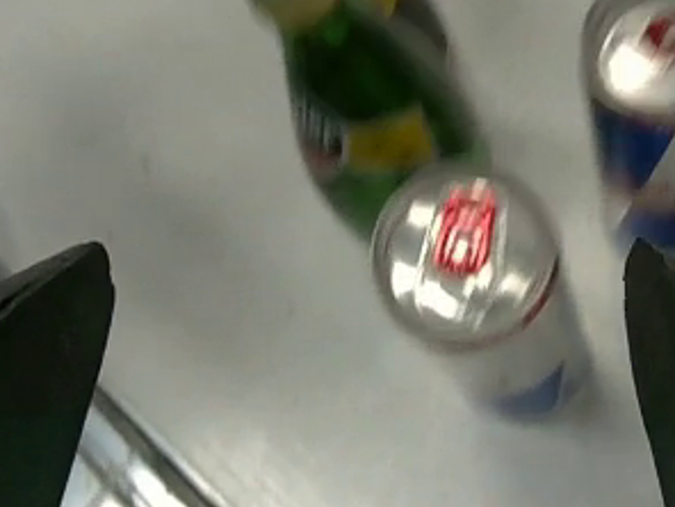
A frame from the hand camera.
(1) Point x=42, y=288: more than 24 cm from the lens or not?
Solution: Nope.
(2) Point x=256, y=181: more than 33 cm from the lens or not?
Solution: Yep.
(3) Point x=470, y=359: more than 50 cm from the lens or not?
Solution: Nope.
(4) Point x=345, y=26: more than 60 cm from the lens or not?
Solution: Nope.
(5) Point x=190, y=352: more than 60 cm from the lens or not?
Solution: Nope.
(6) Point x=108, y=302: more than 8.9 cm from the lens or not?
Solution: Yep.
